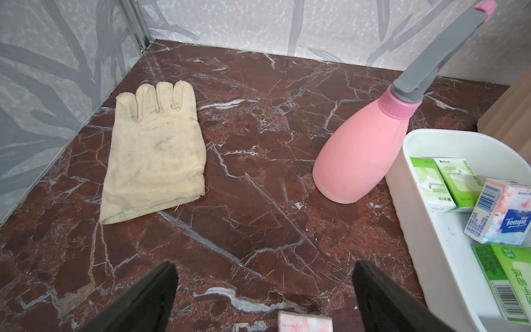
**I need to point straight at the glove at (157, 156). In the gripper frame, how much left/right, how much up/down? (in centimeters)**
The sideways and vertical offset from the gripper's axis to the glove at (157, 156) is 16.3 centimeters left and 3.0 centimeters down.

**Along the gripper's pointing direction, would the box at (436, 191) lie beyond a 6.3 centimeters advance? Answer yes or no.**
Yes

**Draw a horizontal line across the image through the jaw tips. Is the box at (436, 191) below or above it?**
The box at (436, 191) appears above the jaw tips in the image.

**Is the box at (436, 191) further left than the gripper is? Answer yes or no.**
No

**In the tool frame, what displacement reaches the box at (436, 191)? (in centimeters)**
The TCP reaches the box at (436, 191) after a tool-frame translation of 23.2 centimeters right, 5.6 centimeters down and 14.6 centimeters forward.

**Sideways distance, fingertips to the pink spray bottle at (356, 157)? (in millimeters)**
Centering the tool tip on the pink spray bottle at (356, 157) calls for a sideways translation of 101 millimeters right.

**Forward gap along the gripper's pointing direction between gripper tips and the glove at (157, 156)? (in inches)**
The approach-axis offset between the TCP and the glove at (157, 156) is 7.8 inches.

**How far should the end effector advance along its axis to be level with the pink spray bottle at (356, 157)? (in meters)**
Along where the gripper points, the separation between its tips and the pink spray bottle at (356, 157) is 0.123 meters.

